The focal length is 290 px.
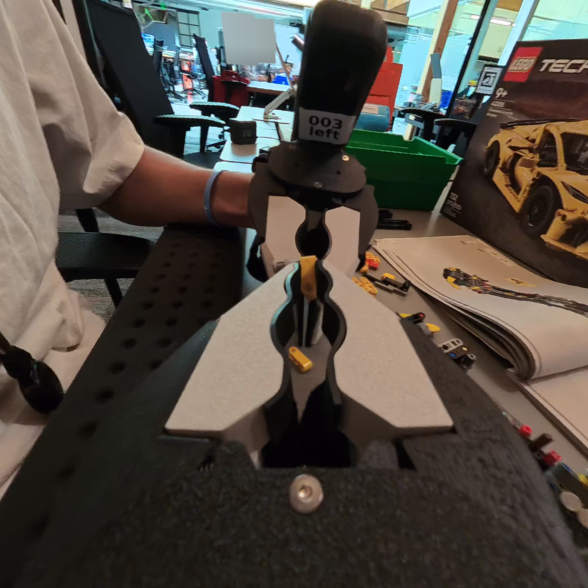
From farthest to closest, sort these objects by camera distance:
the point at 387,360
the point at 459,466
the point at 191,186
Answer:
the point at 191,186
the point at 387,360
the point at 459,466

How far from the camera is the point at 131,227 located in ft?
5.666

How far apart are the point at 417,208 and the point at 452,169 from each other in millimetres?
87

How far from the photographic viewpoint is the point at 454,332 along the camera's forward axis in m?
0.282

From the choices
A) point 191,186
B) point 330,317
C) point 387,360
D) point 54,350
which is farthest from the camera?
point 191,186

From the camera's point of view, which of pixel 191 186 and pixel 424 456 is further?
pixel 191 186

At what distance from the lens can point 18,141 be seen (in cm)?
20.9

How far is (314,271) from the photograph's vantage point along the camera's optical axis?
0.450 ft

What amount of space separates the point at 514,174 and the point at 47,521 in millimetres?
593

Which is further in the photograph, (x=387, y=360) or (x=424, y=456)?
(x=387, y=360)

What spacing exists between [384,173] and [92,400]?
20.06 inches

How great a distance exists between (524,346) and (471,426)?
233mm

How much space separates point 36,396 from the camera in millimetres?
178

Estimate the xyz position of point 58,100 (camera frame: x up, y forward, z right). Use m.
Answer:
(0.162, 0.255, -0.195)

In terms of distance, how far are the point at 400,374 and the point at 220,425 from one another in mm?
46

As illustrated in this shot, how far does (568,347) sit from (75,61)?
1.614 feet

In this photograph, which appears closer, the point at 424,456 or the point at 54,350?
the point at 424,456

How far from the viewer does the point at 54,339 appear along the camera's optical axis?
9.02 inches

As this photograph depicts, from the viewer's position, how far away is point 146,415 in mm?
69

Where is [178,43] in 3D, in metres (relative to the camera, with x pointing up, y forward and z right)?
(4.335, 5.155, -1.965)

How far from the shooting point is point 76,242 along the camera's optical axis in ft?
1.264

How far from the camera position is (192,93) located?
4.940 meters

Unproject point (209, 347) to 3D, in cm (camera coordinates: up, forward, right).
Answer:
(-1.6, 8.7, -2.4)
